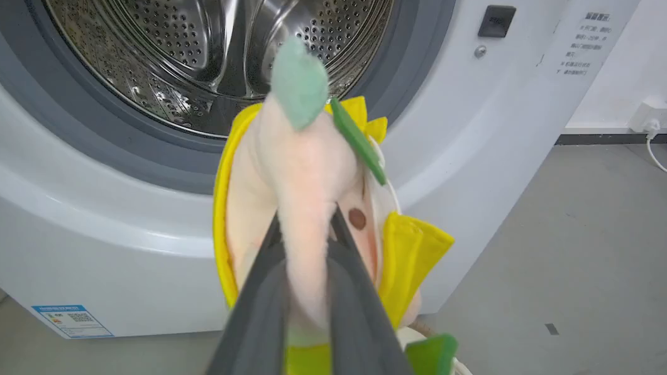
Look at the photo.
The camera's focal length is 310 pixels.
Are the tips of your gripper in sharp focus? No, the gripper's fingers look blurry while the background is clearer.
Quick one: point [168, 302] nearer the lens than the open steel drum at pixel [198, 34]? yes
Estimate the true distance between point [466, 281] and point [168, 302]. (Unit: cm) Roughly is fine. about 53cm
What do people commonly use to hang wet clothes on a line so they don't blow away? Clothes pegs
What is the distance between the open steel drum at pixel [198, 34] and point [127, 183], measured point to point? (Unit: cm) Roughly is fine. about 40cm
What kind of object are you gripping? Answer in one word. Plush
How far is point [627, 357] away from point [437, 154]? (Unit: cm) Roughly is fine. about 57cm
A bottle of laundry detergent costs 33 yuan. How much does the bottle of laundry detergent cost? The bottle of laundry detergent costs 33 yuan.
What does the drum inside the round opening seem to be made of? It seems to be made of shiny, perforated metal.
